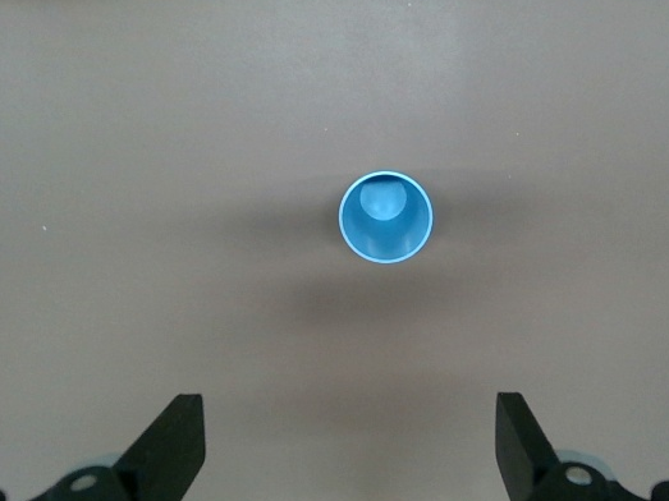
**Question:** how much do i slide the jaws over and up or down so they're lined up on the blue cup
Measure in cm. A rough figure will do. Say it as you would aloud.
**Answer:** One centimetre right, four centimetres up

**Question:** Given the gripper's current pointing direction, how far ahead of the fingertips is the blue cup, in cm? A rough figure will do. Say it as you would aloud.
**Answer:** Thirty-six centimetres

